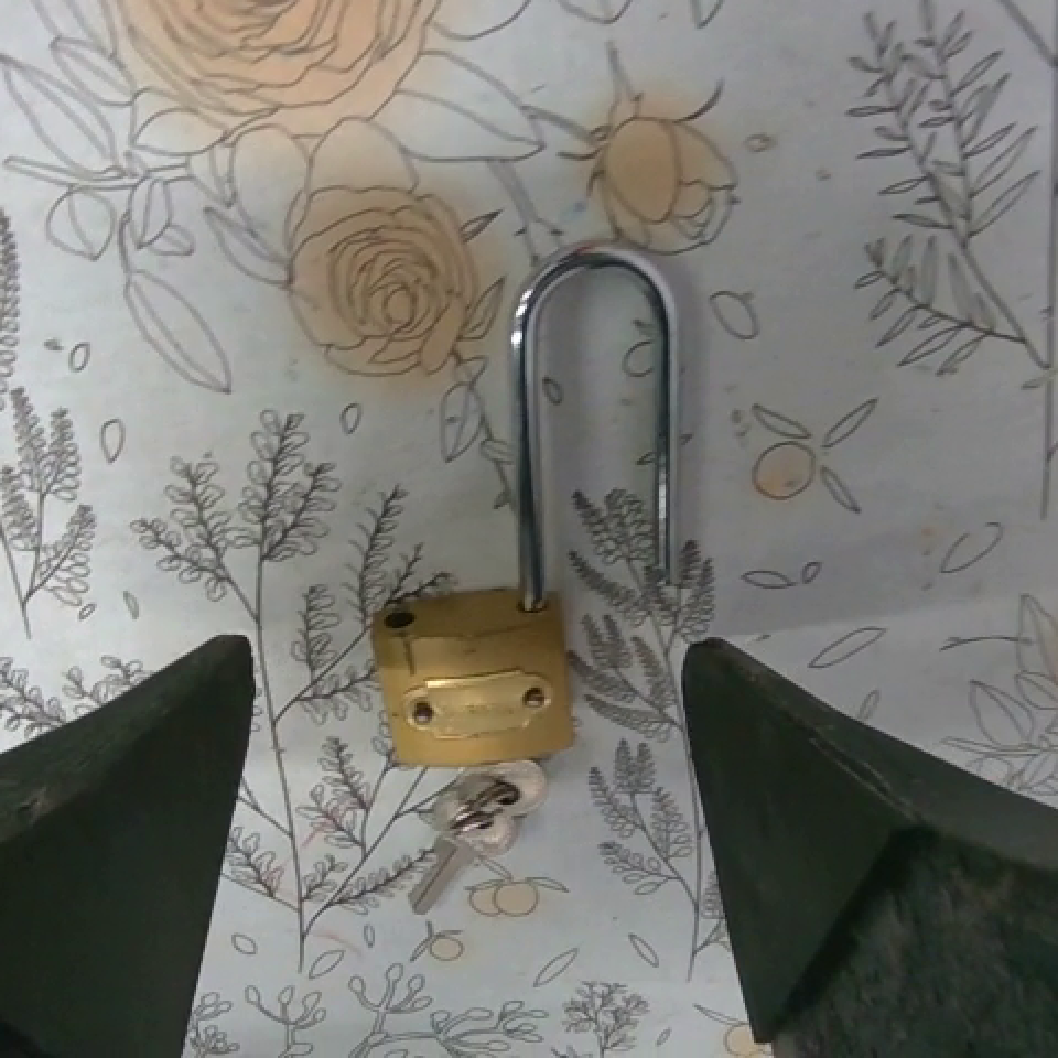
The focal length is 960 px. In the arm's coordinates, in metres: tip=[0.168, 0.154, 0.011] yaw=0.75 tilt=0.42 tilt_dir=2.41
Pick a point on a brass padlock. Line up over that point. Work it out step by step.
Brass padlock: pixel (474, 673)
Going straight down, the gripper lands at: (467, 650)
Offset right in the picture ≈ 0.001 m
Offset up in the picture ≈ -0.004 m
Picture right, in the arm's axes = (cos(yaw), sin(yaw)) = (cos(0.75), sin(0.75)) = (0.732, 0.682)
Picture up, in the arm's axes = (-sin(yaw), cos(yaw)) = (-0.682, 0.732)
Move = offset right × picture right + offset up × picture up = 0.001 × (0.732, 0.682) + (-0.004) × (-0.682, 0.732) = (0.003, -0.002) m
Target = tip + move = (0.168, 0.154) + (0.003, -0.002) = (0.171, 0.152) m
Distance to move = √(0.003² + (-0.002)²) = 0.004 m
Lined up to begin with (within 0.02 m)? 0.004 < 0.02, so yes
